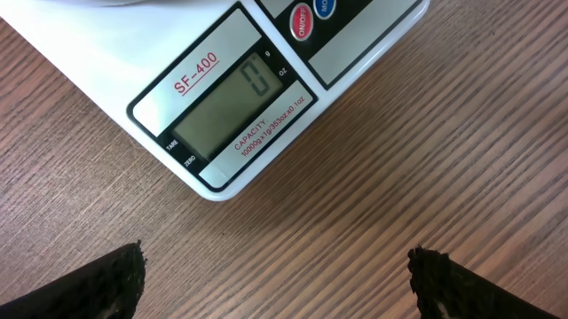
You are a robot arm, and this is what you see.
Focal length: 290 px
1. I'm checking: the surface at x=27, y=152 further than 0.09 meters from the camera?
Yes
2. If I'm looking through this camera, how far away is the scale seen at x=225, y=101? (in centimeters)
13.0 centimeters
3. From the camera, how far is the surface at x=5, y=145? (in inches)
5.4 inches
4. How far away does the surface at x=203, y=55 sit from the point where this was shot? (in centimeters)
12.3 centimeters
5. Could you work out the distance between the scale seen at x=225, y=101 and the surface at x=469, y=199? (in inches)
6.3 inches
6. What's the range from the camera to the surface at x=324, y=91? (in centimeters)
13.9 centimeters
